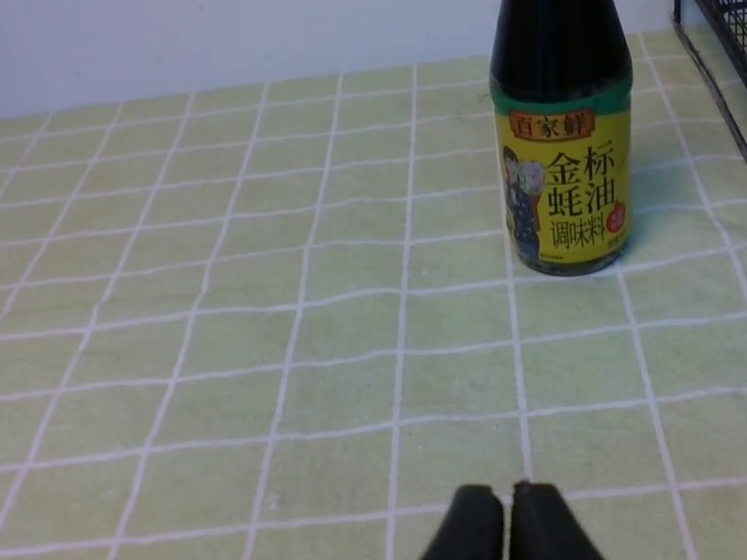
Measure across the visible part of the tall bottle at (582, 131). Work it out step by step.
True size ≈ 5.2 cm
Endpoints: (497, 131), (630, 131)
Size in pixels = 630 − 497 = 133 px
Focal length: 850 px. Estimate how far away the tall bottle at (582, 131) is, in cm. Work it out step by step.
Distance from the camera = focal length × true size / size in pixels = 850 × 5.2 / 133 = 33.2 cm
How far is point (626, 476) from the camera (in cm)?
28.9
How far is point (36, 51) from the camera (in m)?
0.53
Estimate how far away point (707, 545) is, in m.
0.27
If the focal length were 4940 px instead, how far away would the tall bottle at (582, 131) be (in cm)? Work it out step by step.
Distance from the camera = focal length × true size / size in pixels = 4940 × 5.2 / 133 = 193.1 cm
